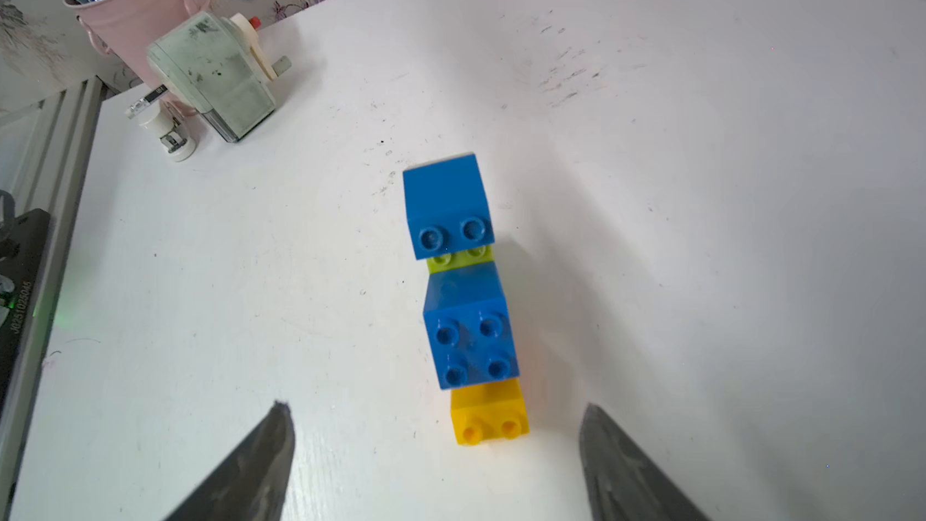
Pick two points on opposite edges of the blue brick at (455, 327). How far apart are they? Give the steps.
Actual size ≈ 3.1 cm
Edges: (427, 333), (509, 318)
Size in the image = √((509 - 427)² + (333 - 318)²) = 83 px
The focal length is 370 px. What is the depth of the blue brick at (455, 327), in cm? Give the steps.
Distance from the camera = focal length × actual size / size in the image = 370 × 3.1 / 83 = 13.8 cm
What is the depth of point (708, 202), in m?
0.230
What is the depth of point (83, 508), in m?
0.217
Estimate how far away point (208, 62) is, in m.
0.306
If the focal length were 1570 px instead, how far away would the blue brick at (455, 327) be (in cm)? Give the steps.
Distance from the camera = focal length × actual size / size in the image = 1570 × 3.1 / 83 = 58.6 cm
